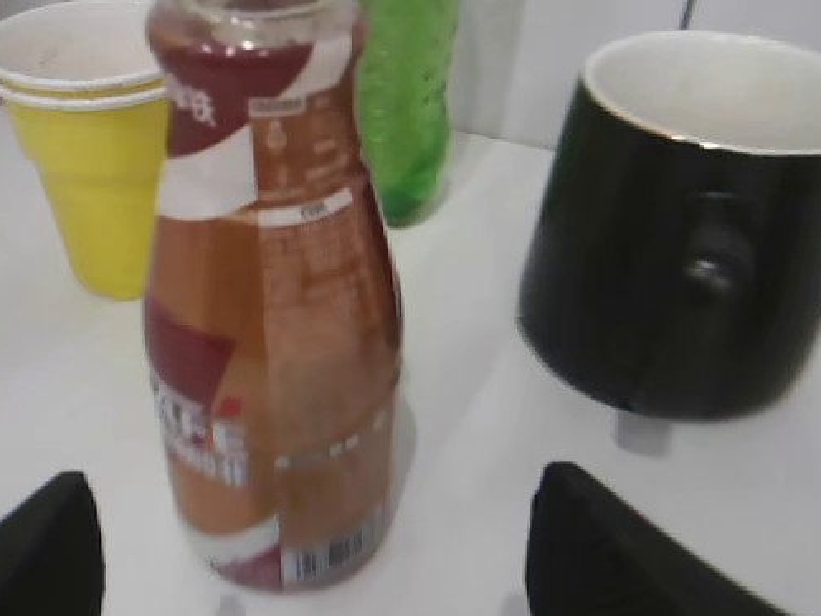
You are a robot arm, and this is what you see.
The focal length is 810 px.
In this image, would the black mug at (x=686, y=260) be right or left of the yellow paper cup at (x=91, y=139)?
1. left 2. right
2. right
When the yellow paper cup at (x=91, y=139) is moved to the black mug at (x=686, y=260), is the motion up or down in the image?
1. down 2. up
1. down
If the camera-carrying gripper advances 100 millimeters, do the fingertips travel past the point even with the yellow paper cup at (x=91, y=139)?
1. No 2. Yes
1. No
